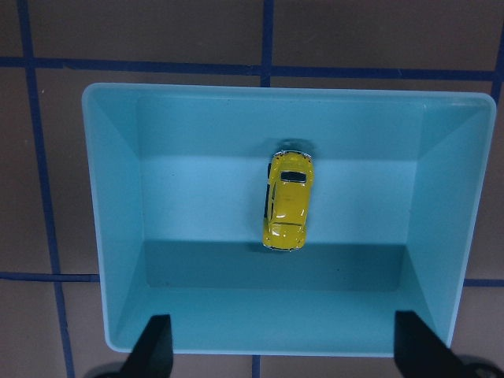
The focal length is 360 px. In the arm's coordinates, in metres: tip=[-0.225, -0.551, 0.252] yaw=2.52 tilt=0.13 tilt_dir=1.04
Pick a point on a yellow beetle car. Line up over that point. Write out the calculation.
Yellow beetle car: at (291, 167)
Spot straight below the gripper: (262, 192)
Offset right in the picture: about 0.030 m
Offset up in the picture: about 0.032 m
Picture right, in the arm's axes = (cos(yaw), sin(yaw)) = (cos(2.52), sin(2.52)) = (-0.813, 0.582)
Picture up, in the arm's axes = (-sin(yaw), cos(yaw)) = (-0.582, -0.813)
Move = offset right * picture right + offset up * picture up = 0.030 * (-0.813, 0.582) + 0.032 * (-0.582, -0.813) = (-0.043, -0.009) m
New position = tip + move = (-0.225, -0.551) + (-0.043, -0.009) = (-0.268, -0.560) m
Length of the move = sqrt((-0.043)^2 + (-0.009)^2) = 0.044 m
Lined up before the move (within 0.02 m)? 0.044 >= 0.02, so no
